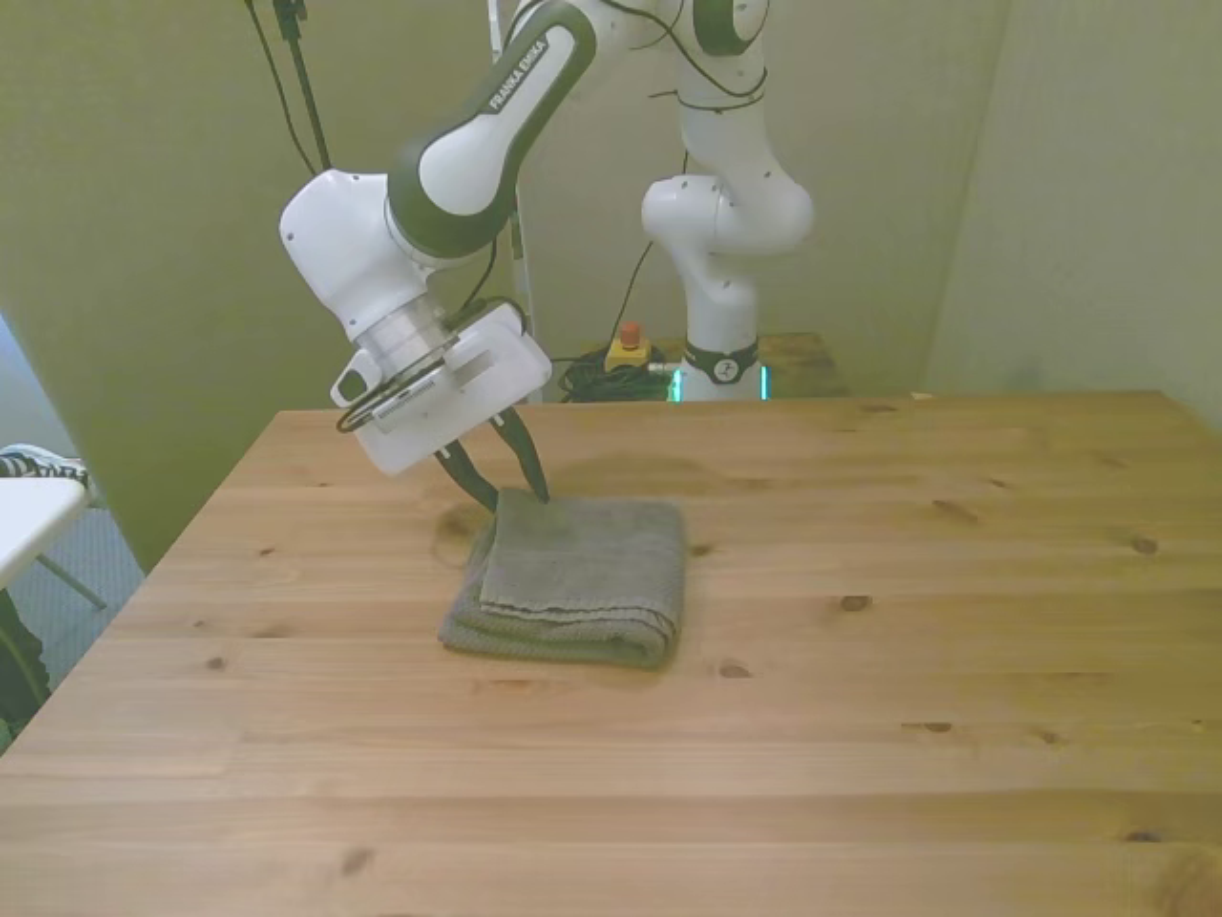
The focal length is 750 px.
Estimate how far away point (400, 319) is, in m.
0.655
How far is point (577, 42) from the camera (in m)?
0.648
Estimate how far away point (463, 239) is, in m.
0.602
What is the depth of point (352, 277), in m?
0.641
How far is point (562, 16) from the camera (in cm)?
64.3
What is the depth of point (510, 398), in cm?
69.1
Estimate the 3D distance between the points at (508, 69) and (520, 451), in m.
0.327
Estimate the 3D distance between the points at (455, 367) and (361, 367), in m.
0.082
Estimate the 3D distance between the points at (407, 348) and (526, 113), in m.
0.220
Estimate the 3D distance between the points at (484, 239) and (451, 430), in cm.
18.7
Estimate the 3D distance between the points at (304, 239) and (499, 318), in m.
0.173
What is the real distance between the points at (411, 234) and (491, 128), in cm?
10.6
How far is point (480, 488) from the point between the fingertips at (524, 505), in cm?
4.7
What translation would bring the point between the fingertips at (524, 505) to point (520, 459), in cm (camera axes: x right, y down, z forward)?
0.0, -4.6, -3.1
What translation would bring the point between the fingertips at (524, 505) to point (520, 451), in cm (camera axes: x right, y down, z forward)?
0.0, -5.3, -3.4
